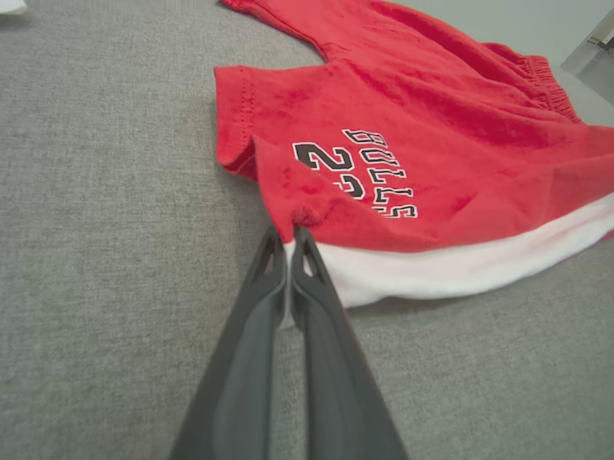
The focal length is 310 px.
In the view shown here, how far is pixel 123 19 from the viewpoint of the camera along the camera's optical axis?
171 mm

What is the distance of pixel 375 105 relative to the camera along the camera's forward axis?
19.3 centimetres

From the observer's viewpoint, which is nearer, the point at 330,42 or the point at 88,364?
the point at 88,364

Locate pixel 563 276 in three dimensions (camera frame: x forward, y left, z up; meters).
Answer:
(0.186, -0.144, -0.027)

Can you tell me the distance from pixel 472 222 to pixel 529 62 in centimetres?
21.4

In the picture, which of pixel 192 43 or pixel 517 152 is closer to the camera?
pixel 192 43

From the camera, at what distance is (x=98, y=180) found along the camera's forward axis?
113 mm

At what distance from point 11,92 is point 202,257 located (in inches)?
4.44

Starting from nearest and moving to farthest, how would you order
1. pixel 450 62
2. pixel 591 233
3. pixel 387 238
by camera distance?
pixel 387 238, pixel 591 233, pixel 450 62

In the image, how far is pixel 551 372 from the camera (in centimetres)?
15.5

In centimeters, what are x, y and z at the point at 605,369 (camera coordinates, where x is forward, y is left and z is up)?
(17.1, -15.6, -7.3)

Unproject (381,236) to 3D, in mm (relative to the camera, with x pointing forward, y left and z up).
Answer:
(136, -31, -3)

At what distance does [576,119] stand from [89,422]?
1.151ft

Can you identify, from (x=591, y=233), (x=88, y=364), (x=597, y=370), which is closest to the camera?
(x=88, y=364)

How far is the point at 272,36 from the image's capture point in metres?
0.214

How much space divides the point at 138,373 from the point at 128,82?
13.4cm

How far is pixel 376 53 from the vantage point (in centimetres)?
22.9

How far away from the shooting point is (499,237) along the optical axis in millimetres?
175

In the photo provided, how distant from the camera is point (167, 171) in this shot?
0.412 feet

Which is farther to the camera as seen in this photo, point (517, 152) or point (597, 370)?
point (517, 152)

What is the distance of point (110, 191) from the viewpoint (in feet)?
0.370

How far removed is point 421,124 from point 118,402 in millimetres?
204
